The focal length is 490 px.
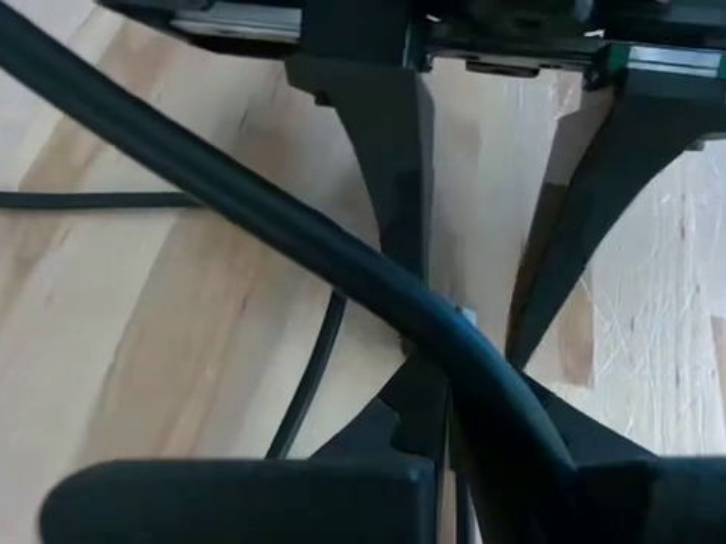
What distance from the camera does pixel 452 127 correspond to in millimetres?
180

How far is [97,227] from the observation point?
0.15 meters

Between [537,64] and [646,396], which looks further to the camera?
[646,396]

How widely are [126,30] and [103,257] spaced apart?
90 millimetres

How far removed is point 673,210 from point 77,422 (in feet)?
0.67

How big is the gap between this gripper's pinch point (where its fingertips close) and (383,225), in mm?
36

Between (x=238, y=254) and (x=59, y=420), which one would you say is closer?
(x=59, y=420)

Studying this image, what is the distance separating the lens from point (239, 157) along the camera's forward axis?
165 millimetres

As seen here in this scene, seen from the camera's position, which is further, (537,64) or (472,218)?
(472,218)

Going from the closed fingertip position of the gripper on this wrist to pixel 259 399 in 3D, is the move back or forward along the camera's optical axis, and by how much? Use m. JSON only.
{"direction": "forward", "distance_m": 0.025}

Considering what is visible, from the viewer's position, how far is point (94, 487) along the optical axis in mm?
36

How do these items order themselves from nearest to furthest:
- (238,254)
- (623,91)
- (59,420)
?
(623,91) → (59,420) → (238,254)

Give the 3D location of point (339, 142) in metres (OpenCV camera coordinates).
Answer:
(-0.008, -0.045, 0.172)

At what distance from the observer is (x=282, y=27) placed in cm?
10.6

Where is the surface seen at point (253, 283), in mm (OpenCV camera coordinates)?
(-32, 3, 147)

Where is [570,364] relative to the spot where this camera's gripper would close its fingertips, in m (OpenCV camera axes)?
(0.044, 0.010, 0.038)

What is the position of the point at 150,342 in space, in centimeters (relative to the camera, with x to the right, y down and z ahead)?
(-5.6, 1.9, 13.7)

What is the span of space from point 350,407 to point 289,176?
77mm

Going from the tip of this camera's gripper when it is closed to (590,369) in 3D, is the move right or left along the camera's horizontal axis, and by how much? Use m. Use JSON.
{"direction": "right", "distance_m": 0.050}

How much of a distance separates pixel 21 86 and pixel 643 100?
18.2 cm

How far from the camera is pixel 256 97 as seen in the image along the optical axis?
17.6cm

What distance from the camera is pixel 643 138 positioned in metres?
0.10

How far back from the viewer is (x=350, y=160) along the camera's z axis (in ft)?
0.56

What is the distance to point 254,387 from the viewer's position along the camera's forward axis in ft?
0.44

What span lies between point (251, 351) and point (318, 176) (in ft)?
0.20

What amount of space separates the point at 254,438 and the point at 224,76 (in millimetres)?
124

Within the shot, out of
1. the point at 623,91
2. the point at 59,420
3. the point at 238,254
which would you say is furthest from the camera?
the point at 238,254
